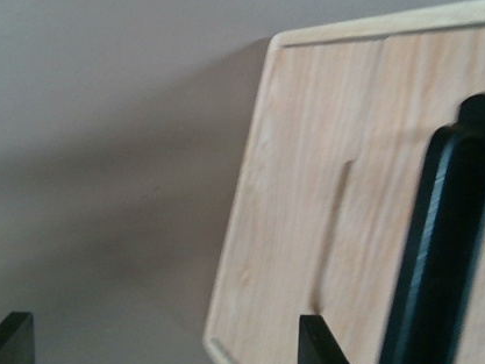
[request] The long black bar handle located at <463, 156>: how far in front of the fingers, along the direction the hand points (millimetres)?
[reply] Looking down the gripper's axis, the fingertips are behind the long black bar handle located at <463, 156> by 70 mm.
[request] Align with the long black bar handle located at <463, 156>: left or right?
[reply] To center on the long black bar handle located at <463, 156>, the arm must translate right.
